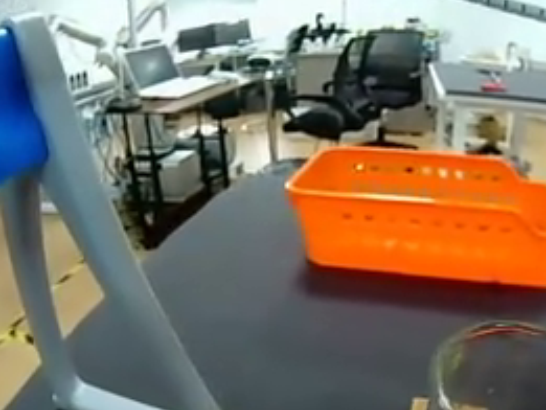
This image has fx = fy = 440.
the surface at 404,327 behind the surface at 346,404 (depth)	2.7 inches
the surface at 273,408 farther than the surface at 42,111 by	4.3 inches
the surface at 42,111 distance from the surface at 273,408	9.5 inches
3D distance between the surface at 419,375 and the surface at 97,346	11.4 inches
